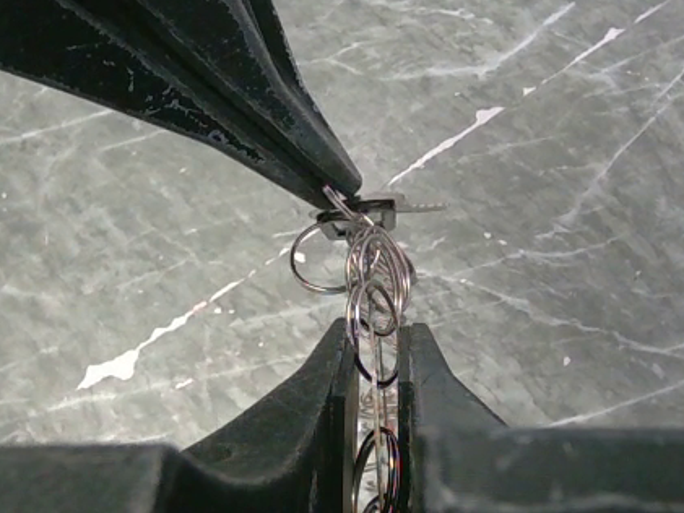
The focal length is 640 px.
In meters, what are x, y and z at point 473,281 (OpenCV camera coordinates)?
(0.083, 0.016, 0.395)

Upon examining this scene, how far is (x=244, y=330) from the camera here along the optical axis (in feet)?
1.31

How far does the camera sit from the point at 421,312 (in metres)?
0.39

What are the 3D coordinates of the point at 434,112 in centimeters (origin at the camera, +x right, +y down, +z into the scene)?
(6.5, -10.1, 44.5)

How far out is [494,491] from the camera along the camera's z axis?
33 millimetres

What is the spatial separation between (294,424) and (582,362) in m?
0.32

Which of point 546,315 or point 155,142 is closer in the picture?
point 546,315

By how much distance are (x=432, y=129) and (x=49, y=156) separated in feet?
0.87

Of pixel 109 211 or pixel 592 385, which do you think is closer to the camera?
pixel 592 385

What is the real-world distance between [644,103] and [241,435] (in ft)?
1.42

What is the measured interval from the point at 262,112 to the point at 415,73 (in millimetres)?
349

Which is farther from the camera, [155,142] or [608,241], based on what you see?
[155,142]

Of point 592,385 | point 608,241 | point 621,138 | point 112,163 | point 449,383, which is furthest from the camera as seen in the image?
point 112,163

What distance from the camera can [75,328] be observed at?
413 millimetres

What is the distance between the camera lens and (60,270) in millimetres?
430

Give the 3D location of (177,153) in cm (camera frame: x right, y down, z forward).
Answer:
(-11.2, -7.1, 45.4)

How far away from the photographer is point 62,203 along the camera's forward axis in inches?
17.66

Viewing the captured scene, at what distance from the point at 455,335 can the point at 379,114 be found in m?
0.17

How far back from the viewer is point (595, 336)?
0.37m

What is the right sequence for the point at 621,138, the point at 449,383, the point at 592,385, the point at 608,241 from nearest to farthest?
the point at 449,383 → the point at 592,385 → the point at 608,241 → the point at 621,138

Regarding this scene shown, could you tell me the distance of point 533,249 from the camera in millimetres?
399

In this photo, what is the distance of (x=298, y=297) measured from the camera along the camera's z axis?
1.326 ft

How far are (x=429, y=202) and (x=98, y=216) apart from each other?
220 mm
